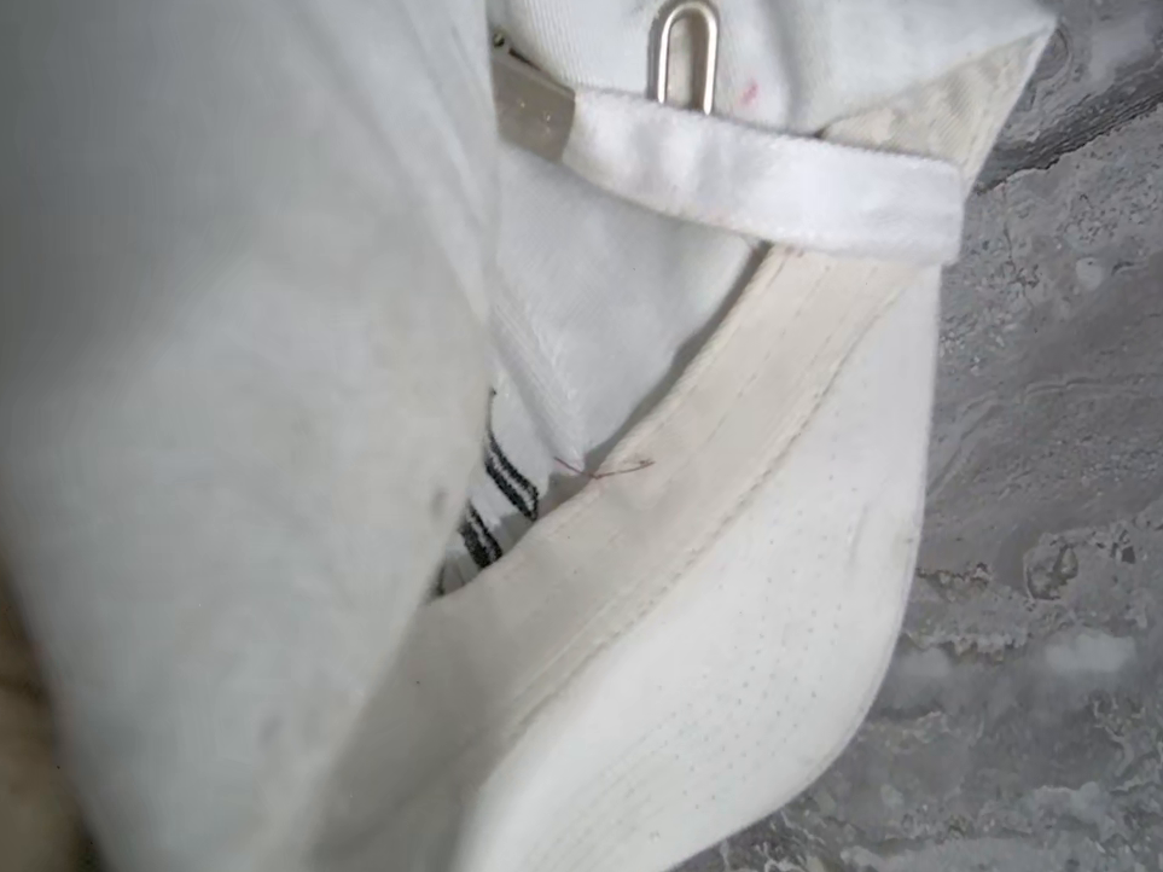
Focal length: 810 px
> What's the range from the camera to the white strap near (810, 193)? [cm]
It's about 15 cm away.
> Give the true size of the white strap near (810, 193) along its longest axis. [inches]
Somewhere around 3 in.
